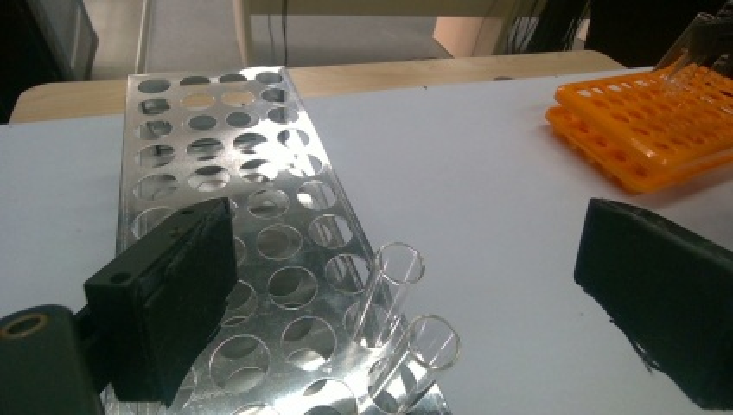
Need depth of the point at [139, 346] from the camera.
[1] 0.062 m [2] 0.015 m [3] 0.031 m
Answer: 1
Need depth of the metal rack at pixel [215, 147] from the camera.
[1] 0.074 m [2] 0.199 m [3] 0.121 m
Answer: 2
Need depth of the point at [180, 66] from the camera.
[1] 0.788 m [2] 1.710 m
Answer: 2
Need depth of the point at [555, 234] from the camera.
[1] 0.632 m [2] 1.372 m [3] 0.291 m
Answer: 3
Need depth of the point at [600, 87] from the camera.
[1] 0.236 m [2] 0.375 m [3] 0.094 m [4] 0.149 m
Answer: 2
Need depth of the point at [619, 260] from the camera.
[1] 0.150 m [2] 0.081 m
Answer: 2
